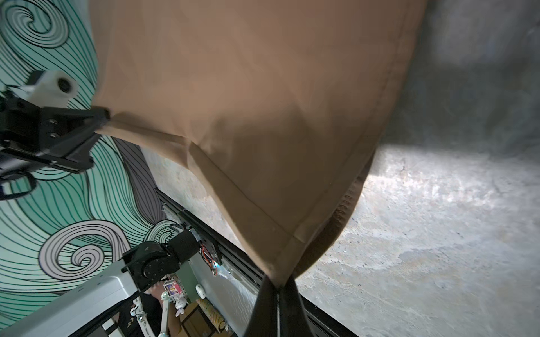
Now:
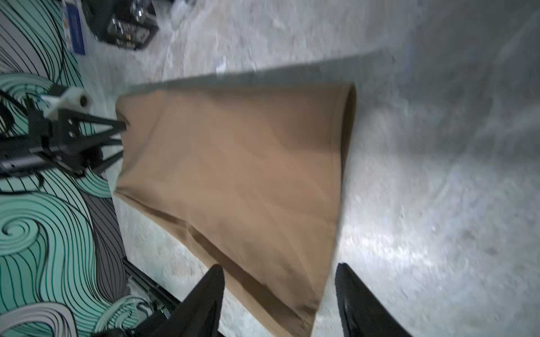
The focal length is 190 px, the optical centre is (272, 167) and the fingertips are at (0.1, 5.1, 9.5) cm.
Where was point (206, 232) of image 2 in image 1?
[201, 141]
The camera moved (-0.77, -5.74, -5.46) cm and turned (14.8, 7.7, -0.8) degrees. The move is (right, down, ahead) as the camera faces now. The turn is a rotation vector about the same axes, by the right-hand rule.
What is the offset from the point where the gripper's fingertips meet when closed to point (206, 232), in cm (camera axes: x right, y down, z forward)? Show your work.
Same point in image 1: (201, 141)
Lens distortion: small, but non-square pixels can throw off triangulation
Depth by eye ≈ 26.9 cm
Right of the camera ≈ -9.5 cm
Down from the camera ≈ 8.6 cm
Offset = (right, down, depth) - fingertips = (-9.5, 8.6, 26.9) - (0.1, 5.1, 9.5) = (-9.6, 3.5, 17.4) cm
Between the fingers? no
